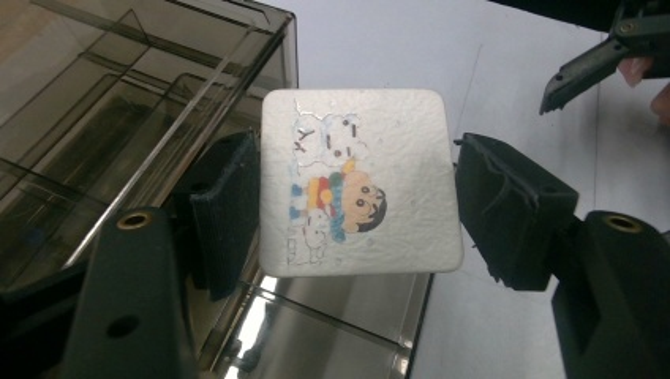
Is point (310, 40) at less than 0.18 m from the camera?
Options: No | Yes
No
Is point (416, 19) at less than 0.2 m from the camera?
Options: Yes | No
No
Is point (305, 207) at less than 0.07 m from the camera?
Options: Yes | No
No
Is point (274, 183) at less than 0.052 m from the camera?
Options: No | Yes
No
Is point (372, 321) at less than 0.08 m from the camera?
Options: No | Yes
No
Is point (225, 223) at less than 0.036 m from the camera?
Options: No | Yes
No
